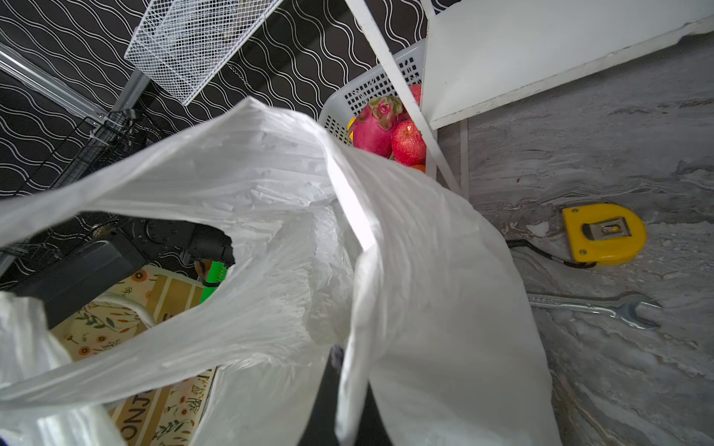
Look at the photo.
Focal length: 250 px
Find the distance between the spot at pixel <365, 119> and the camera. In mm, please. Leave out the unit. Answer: 400
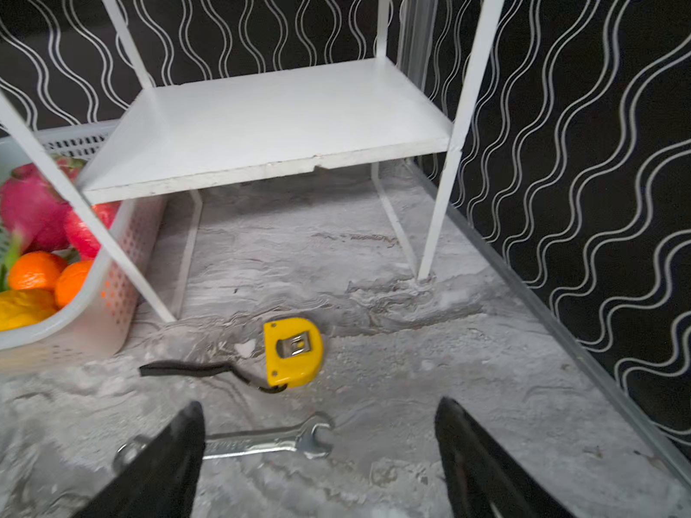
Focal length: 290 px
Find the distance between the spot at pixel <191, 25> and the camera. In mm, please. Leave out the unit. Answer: 373
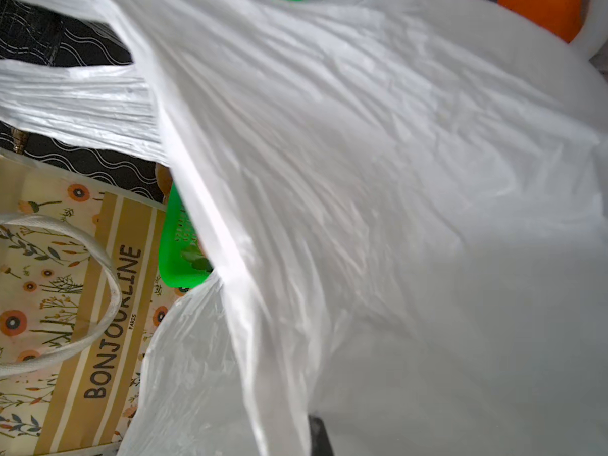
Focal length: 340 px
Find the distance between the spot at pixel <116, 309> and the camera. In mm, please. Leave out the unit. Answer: 448
